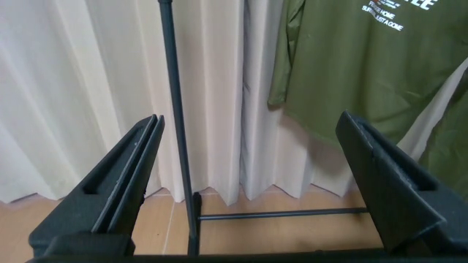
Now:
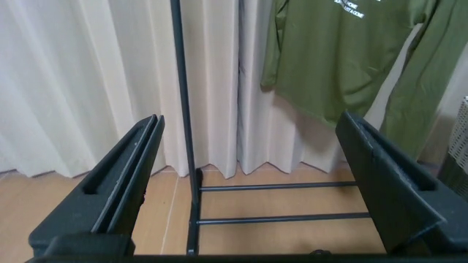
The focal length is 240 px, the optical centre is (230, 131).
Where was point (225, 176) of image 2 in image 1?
[227, 202]
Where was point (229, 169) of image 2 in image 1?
[231, 194]
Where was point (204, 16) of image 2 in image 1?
[202, 24]
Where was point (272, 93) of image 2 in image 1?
[280, 111]
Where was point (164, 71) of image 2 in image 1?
[156, 88]
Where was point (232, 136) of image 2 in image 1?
[235, 160]
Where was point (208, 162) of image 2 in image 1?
[208, 185]
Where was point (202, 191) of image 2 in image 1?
[201, 221]
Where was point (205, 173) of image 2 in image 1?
[204, 197]
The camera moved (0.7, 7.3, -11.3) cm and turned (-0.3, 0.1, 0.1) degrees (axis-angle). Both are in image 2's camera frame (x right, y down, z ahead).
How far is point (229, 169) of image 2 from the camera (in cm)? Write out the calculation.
Match in image 1: (231, 194)
Lens distortion: small
Corrected for the turn = (231, 194) rotated by (0.3, -0.1, -0.1) degrees = (231, 193)
Shift in y = 193 - 169 = 24 px
Pixels from centre = 193 - 131 = 62 px
Depth = (focal length × move down - pixels from centre × move ahead) / shift = (240 × 7.3 - 62 × (-11.3)) / 24 = (1752 - (-700.6)) / 24 = 2452.6 / 24 = 102.2 cm
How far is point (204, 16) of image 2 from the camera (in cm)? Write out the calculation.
Match in image 1: (202, 24)
Lens distortion: small
Corrected for the turn = (202, 24) rotated by (0.3, -0.1, -0.1) degrees = (201, 23)
Shift in y = 23 - 16 = 7 px, too small to triangulate
Depth by eye ≈ 76.3 cm
